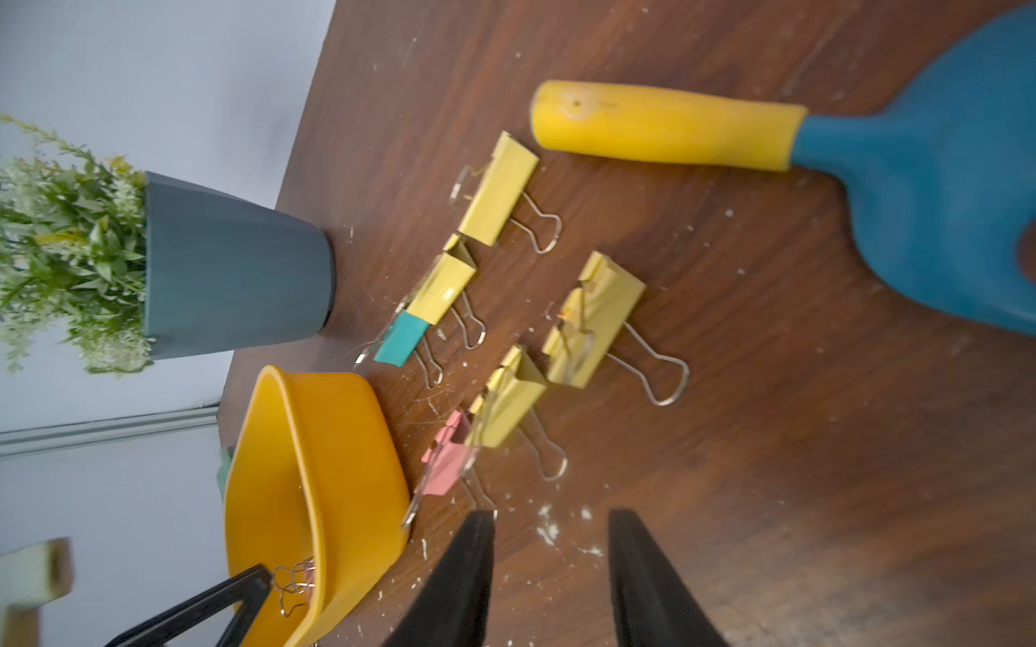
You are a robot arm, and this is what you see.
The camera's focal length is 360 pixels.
Question: Actual length of the yellow handle located at column 662, row 125, please. Reply in plain English.
Answer: At its longest, the yellow handle located at column 662, row 125 measures roughly 9.7 centimeters.

Question: What depth does the camera see the yellow handle located at column 662, row 125 at? Reply in plain English.
Answer: Relative to the camera, the yellow handle located at column 662, row 125 sits at a depth of 12.6 centimeters.

